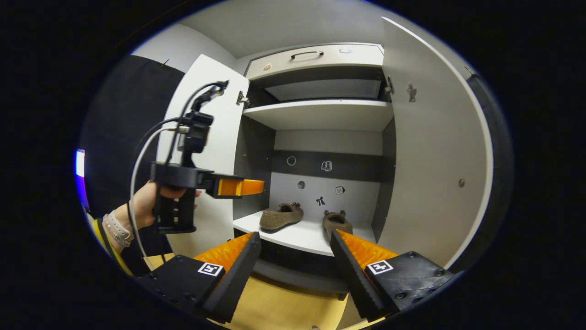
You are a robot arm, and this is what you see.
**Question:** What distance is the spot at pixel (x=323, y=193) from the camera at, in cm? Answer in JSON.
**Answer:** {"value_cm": 61.1}

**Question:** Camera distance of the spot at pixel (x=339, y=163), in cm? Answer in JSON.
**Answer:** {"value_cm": 59.0}

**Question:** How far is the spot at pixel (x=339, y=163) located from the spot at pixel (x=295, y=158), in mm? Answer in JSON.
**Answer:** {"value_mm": 205}

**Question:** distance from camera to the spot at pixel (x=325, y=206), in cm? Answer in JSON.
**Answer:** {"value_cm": 60.3}

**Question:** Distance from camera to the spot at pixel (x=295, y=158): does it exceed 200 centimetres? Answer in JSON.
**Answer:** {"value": false}

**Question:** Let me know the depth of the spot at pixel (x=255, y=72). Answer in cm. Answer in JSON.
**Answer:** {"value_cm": 46.1}

